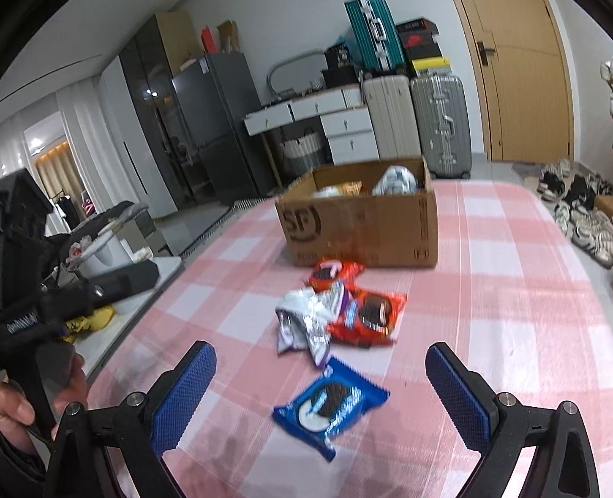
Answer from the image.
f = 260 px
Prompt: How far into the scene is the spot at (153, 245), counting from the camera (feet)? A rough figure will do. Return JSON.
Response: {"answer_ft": 6}

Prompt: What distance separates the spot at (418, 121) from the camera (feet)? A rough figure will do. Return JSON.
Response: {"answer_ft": 5}

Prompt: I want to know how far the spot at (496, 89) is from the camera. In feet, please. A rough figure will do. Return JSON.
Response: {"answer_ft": 5}

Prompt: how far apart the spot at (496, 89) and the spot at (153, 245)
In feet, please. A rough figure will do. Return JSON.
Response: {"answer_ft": 11}

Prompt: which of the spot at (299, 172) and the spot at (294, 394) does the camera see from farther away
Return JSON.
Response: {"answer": "spot at (299, 172)"}

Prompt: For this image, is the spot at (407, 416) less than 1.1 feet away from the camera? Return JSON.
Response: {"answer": true}

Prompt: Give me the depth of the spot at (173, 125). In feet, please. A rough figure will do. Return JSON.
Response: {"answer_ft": 8}

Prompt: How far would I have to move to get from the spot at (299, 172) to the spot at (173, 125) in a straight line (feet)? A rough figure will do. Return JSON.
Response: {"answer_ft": 6}

